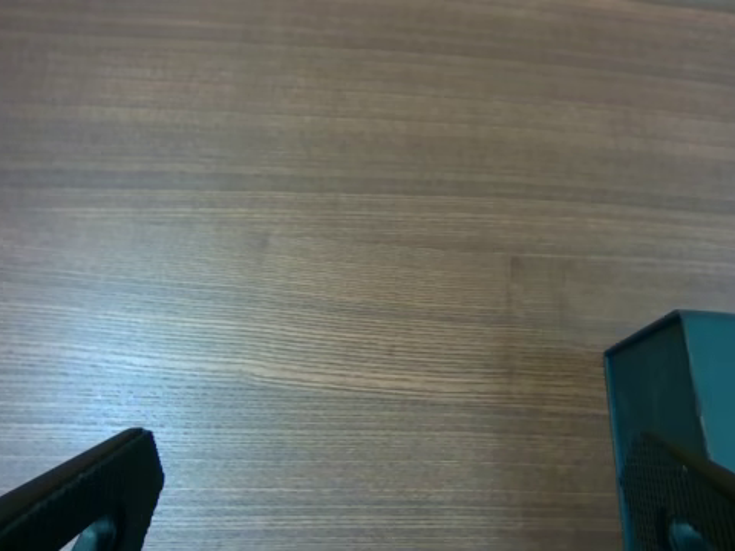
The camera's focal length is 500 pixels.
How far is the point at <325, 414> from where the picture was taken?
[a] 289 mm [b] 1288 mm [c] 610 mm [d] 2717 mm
a
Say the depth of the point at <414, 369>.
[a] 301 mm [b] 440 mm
a
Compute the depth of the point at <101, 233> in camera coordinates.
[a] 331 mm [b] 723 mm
a
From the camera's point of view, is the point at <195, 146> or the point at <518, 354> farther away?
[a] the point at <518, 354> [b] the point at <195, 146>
b
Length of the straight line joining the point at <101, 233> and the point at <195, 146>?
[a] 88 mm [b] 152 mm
a
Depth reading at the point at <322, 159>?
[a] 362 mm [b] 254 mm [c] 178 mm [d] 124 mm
a
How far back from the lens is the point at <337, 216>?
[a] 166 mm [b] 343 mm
b
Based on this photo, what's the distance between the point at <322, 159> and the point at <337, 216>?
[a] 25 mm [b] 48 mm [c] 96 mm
b
